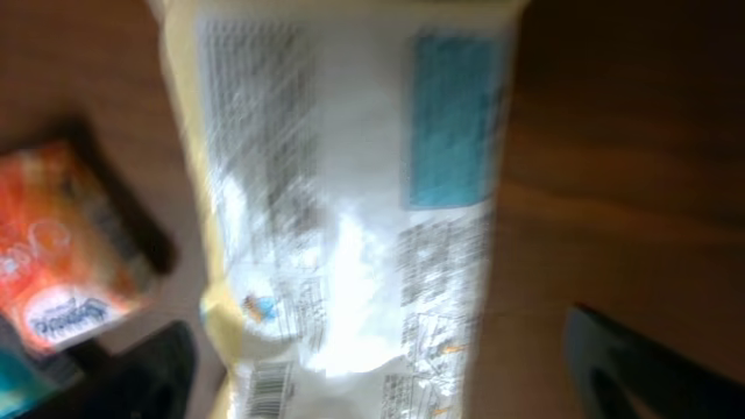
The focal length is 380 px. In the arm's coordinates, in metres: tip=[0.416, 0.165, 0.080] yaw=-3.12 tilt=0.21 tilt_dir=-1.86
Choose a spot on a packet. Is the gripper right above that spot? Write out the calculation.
Packet: at (76, 279)
Going straight down, the gripper lands at: (361, 269)
Gap right in the image ≈ -0.109 m
Gap up in the image ≈ -0.006 m
Image right, in the arm's axes = (cos(yaw), sin(yaw)) = (cos(-3.12), sin(-3.12)) = (-1.000, -0.022)
Image up, in the arm's axes = (-sin(yaw), cos(yaw)) = (0.022, -1.000)
Move = gap right × image right + gap up × image up = -0.109 × (-1.000, -0.022) + (-0.006) × (0.022, -1.000) = (0.109, 0.008) m
Goal = tip + move = (0.416, 0.165) + (0.109, 0.008) = (0.525, 0.173) m
Distance to move = √(0.109² + 0.008²) = 0.109 m
Lined up (within 0.02 m)? 0.109 ≥ 0.02, so no
